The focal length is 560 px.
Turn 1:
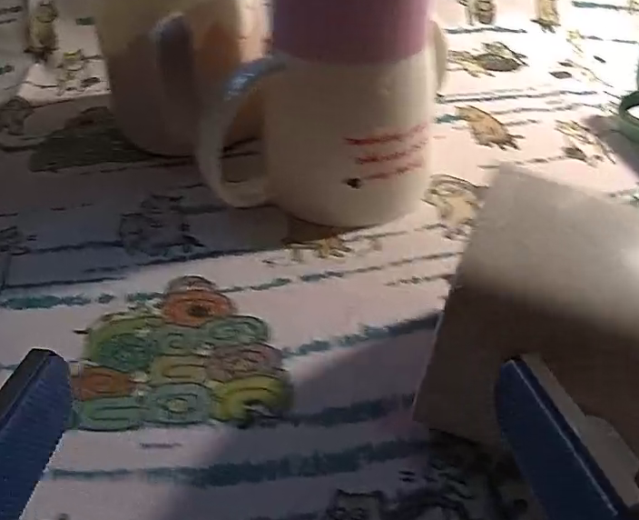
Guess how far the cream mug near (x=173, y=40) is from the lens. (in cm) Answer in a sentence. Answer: Seen from the camera, the cream mug near (x=173, y=40) lies at a depth of 19.5 cm.
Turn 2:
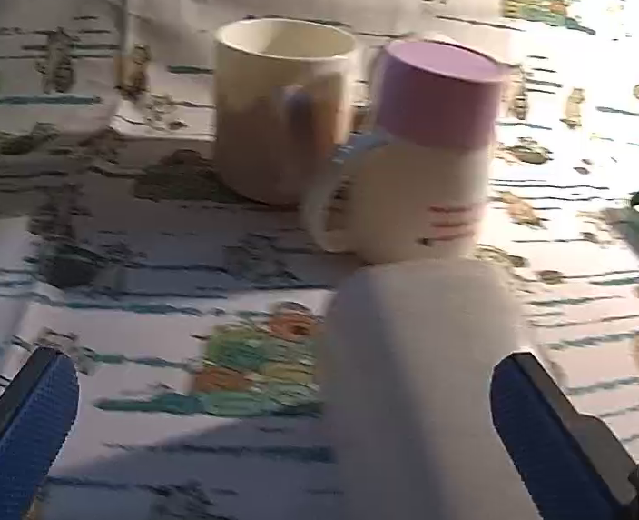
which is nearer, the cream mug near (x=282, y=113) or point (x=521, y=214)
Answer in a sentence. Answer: Measured from the camera, the closer of the cream mug near (x=282, y=113) and point (x=521, y=214) is the cream mug near (x=282, y=113).
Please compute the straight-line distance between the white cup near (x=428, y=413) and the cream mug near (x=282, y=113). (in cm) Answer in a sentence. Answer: The direct distance between the white cup near (x=428, y=413) and the cream mug near (x=282, y=113) works out to 18.6 cm.
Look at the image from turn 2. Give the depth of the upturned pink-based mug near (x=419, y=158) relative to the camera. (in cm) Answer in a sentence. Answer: The estimated depth of the upturned pink-based mug near (x=419, y=158) from the camera is 25.4 cm.
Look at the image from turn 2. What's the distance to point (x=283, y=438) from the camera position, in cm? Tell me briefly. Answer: In camera coordinates, point (x=283, y=438) has a depth of 20.3 cm.
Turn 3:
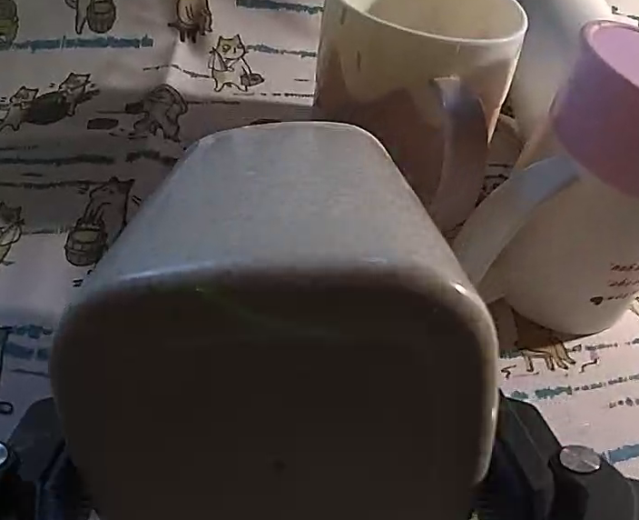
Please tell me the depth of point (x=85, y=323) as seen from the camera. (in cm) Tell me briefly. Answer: Point (x=85, y=323) is at a depth of 6.6 cm.
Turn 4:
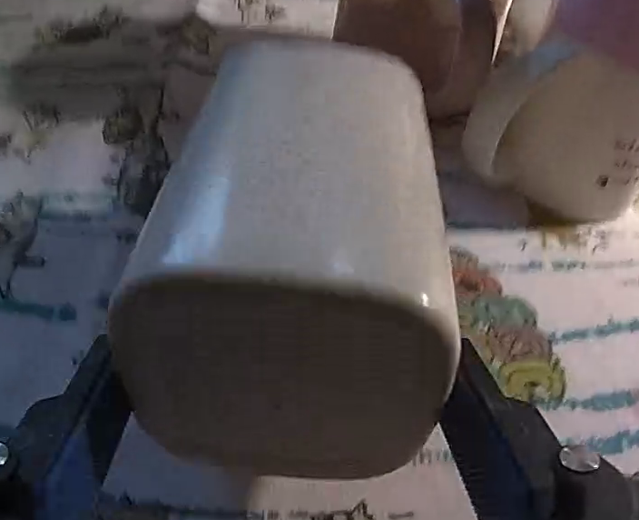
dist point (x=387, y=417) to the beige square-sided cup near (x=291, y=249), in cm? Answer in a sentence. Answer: The real-world distance between point (x=387, y=417) and the beige square-sided cup near (x=291, y=249) is approximately 3.5 cm.
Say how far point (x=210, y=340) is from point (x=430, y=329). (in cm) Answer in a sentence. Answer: A string stretched from point (x=210, y=340) to point (x=430, y=329) would measure 3.3 cm.
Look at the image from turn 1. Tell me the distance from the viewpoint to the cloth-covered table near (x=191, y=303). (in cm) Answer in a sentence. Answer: Judging by eye, the cloth-covered table near (x=191, y=303) is 20.2 cm from the camera.
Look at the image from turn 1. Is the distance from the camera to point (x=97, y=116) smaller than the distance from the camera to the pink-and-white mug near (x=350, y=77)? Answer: No
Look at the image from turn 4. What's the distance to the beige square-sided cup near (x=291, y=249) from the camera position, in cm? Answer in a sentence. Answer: The z-distance from the camera to the beige square-sided cup near (x=291, y=249) is 8.1 cm.
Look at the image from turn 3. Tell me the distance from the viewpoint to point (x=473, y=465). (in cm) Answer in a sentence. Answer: Relative to the camera, point (x=473, y=465) sits at a depth of 7.8 cm.
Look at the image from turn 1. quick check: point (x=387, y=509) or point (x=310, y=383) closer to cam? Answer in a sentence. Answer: Of point (x=387, y=509) and point (x=310, y=383), the shallower in depth is point (x=387, y=509).
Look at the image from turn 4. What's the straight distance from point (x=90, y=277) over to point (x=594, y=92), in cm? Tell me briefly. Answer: From point (x=90, y=277) to point (x=594, y=92) it is 19.6 cm.
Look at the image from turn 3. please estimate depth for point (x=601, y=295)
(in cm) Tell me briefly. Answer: The distance from the camera to point (x=601, y=295) is 19.6 cm.
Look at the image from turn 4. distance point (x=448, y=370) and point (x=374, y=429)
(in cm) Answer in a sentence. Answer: Measured point to point, point (x=448, y=370) and point (x=374, y=429) are 1.8 cm apart.
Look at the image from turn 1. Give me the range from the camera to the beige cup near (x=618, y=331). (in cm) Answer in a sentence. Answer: Judging by eye, the beige cup near (x=618, y=331) is 11.2 cm from the camera.
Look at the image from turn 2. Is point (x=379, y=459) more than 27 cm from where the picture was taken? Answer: No
